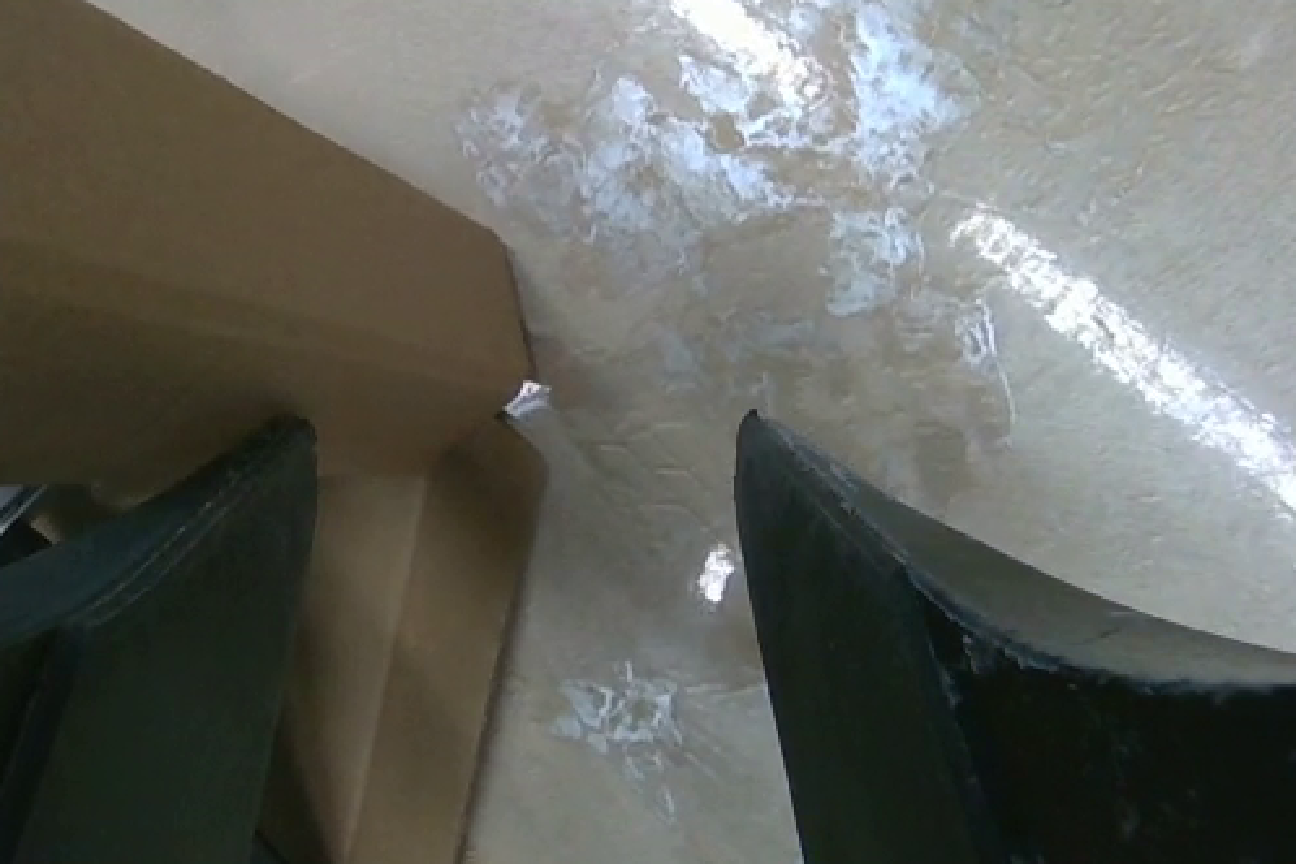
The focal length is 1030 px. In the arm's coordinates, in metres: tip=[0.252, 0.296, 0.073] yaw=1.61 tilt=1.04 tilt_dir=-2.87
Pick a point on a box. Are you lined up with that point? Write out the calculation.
Box: pixel (76, 261)
Going straight down, the gripper lands at: (631, 437)
Offset right in the picture ≈ -0.022 m
Offset up in the picture ≈ 0.018 m
Picture right, in the arm's axes = (cos(yaw), sin(yaw)) = (cos(1.61), sin(1.61)) = (-0.039, 0.999)
Picture up, in the arm's axes = (-sin(yaw), cos(yaw)) = (-0.999, -0.039)
Move = offset right × picture right + offset up × picture up = -0.022 × (-0.039, 0.999) + 0.018 × (-0.999, -0.039) = (-0.017, -0.023) m
New position = tip + move = (0.252, 0.296) + (-0.017, -0.023) = (0.235, 0.273) m
Distance to move = √((-0.017)² + (-0.023)²) = 0.029 m
Lined up (within 0.02 m)? 0.029 ≥ 0.02, so no
